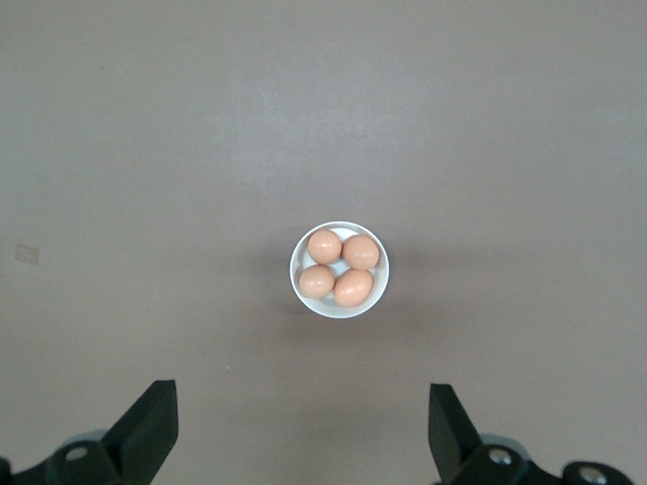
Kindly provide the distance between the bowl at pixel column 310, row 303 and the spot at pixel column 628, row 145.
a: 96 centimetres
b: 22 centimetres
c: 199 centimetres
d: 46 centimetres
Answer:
d
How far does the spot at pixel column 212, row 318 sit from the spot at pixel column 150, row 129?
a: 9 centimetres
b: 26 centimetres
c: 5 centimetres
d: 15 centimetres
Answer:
b
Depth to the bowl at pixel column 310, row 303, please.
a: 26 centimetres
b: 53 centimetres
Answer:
b
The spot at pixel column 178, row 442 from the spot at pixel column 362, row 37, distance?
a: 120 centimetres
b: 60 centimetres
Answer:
b
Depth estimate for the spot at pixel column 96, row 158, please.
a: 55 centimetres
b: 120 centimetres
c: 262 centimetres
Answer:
a
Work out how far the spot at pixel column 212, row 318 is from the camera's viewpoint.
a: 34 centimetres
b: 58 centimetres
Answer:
b
